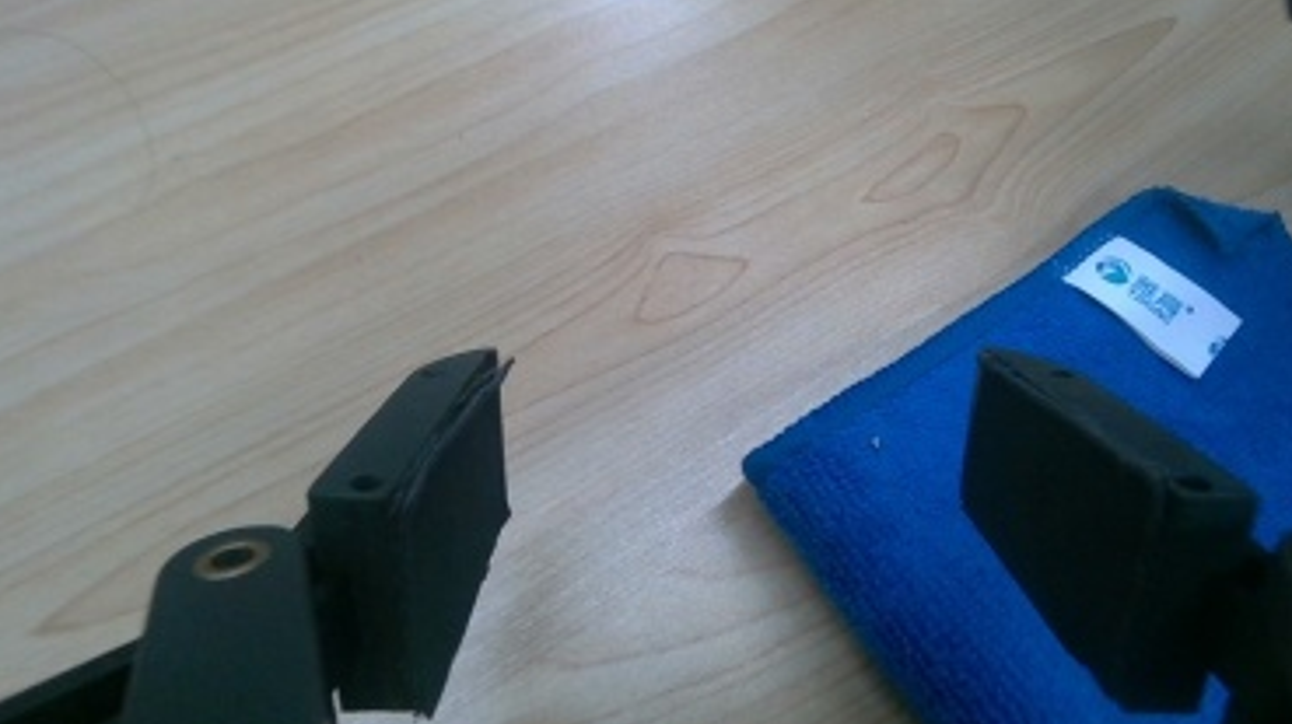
What length does the white label near [1146, 295] have? Report lengths in cm. Roughly is fine. Leave out the unit.
3
The white label near [1146, 295] — depth? Report lengths in cm. Roughly is fine. Leave out the unit.
17
What is the distance between the camera and the blue cloth near [1286, 414]? Report lengths in cm. Roughly is fine. Leave out the unit.
17
